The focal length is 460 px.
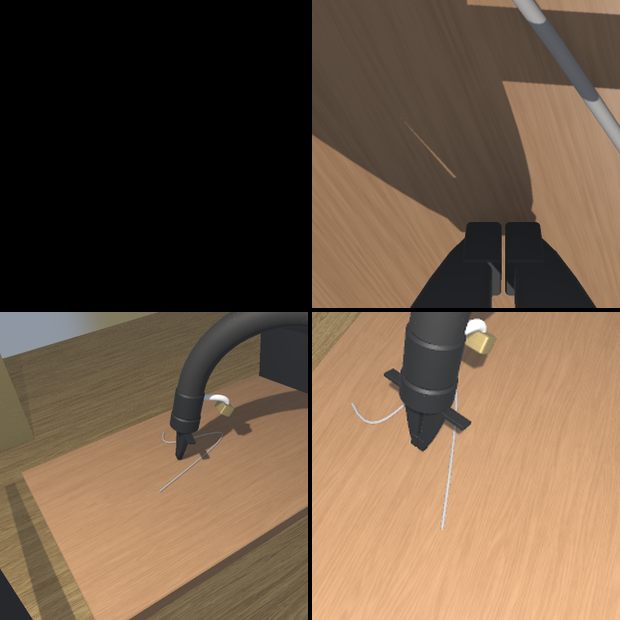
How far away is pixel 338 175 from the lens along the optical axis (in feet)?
0.47

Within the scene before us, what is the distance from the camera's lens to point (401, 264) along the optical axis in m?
0.17

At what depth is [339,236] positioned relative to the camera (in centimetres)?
16.1

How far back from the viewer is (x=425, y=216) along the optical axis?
150mm

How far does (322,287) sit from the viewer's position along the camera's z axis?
18.0 centimetres

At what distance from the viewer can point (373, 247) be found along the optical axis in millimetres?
162

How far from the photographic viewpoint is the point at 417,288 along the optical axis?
173 millimetres

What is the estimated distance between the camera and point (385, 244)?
161 millimetres
